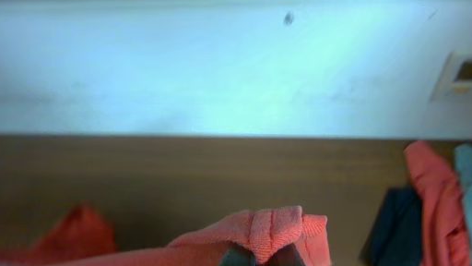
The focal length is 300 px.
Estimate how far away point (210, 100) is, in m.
0.76
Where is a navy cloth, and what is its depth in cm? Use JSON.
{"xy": [393, 250], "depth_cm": 56.0}
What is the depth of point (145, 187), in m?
0.73
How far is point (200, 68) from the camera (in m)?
0.70
